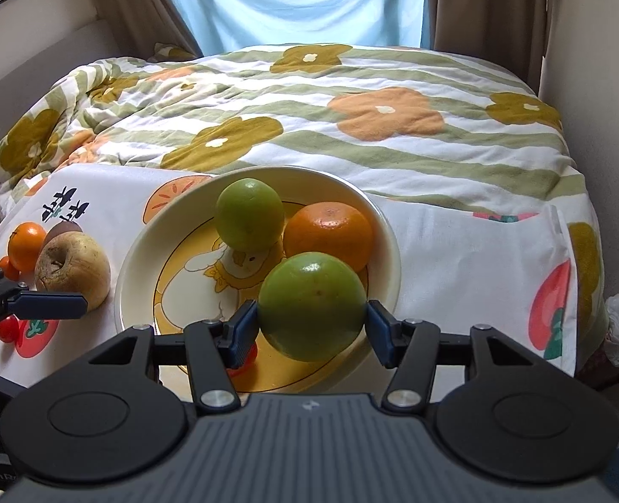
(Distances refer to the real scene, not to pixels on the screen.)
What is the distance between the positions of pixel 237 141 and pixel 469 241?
582 millimetres

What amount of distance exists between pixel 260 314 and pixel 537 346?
167mm

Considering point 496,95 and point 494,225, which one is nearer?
point 494,225

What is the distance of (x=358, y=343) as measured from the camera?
147 mm

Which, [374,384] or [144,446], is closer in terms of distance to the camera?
[144,446]

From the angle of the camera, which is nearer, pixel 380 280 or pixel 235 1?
pixel 380 280

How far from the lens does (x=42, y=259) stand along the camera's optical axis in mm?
192

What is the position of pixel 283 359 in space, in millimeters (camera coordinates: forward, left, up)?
(186, 15, -66)

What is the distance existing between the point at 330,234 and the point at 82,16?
6.351ft

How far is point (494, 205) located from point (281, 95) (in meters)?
0.627

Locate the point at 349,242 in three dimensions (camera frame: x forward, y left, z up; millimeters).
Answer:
(188, -24, 5)

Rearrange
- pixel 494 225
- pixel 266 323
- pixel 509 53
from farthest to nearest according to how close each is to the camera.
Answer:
1. pixel 509 53
2. pixel 494 225
3. pixel 266 323

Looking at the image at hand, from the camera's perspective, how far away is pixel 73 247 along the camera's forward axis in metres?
0.201

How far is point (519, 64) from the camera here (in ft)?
2.937

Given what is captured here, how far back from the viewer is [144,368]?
0.065 metres

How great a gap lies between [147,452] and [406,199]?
0.511 metres

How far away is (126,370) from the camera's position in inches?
2.33

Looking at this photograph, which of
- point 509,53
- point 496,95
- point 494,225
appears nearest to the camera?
point 494,225

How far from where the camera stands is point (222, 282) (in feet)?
0.747

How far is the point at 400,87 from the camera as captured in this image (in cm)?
75.4

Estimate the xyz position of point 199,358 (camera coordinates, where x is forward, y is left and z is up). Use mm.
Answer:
(76, 28, -28)

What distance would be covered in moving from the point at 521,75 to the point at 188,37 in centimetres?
163.3

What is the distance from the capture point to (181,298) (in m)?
0.223
